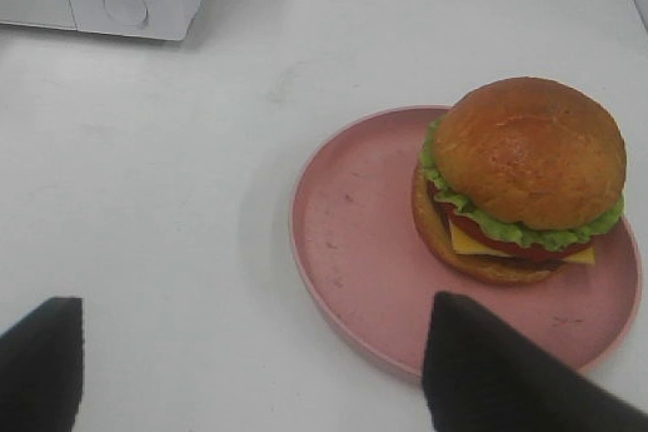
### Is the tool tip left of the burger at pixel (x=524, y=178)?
yes

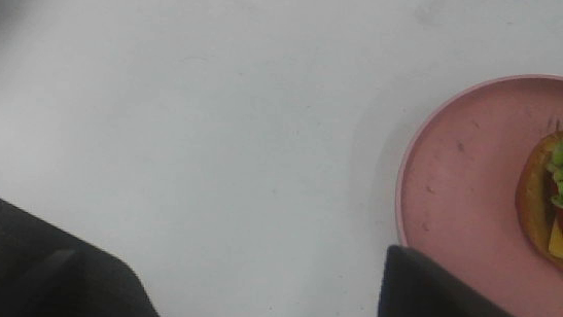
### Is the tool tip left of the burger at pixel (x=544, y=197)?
yes

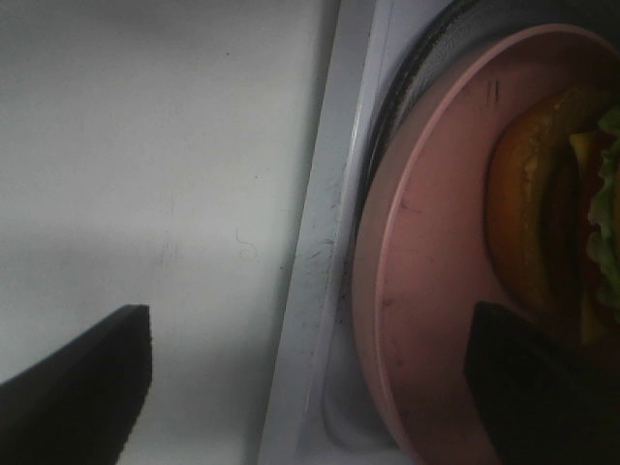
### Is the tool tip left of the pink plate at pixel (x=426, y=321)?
yes

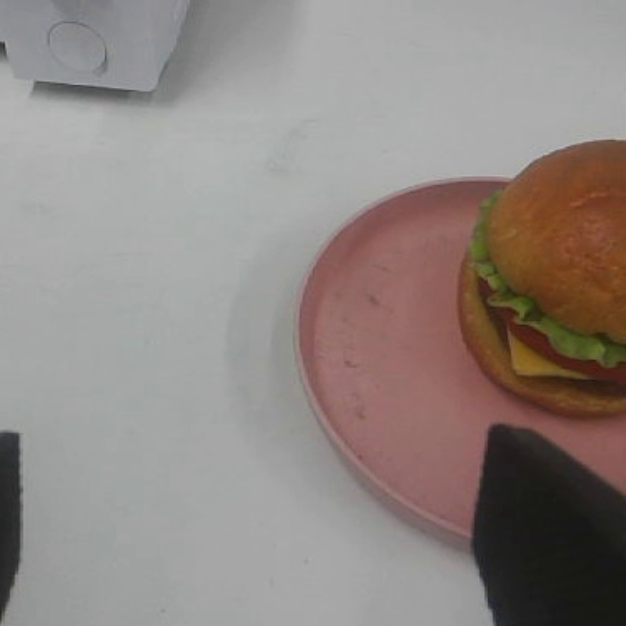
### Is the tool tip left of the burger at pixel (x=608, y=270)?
yes

